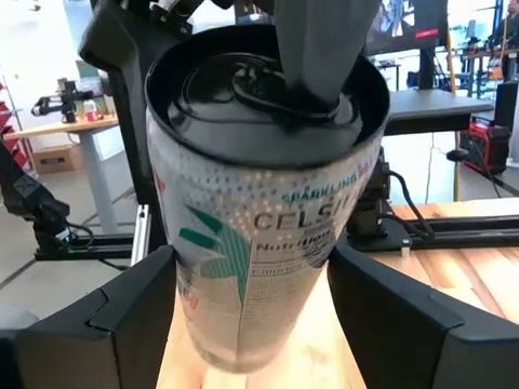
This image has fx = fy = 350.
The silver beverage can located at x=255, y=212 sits 2.8 inches from the camera.
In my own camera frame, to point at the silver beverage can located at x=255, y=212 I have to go up.
